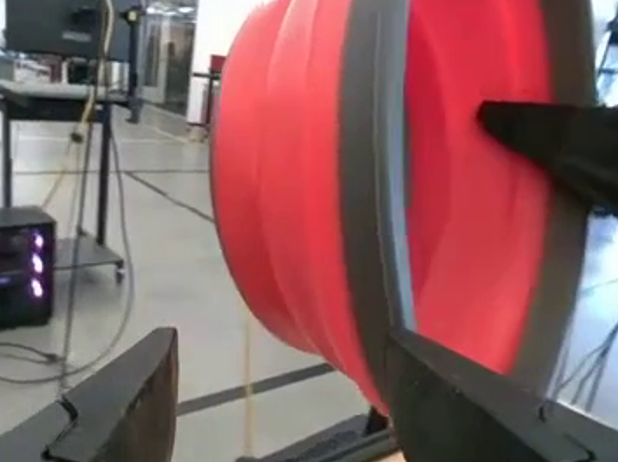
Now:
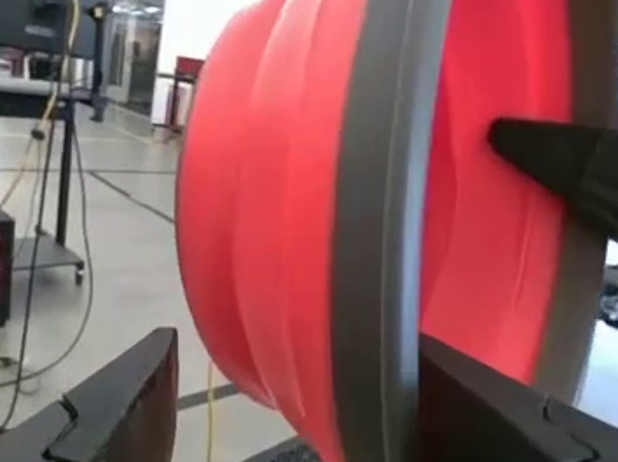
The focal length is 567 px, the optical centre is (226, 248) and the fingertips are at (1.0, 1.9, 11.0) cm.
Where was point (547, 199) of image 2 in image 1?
[534, 175]
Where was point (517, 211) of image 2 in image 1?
[507, 188]
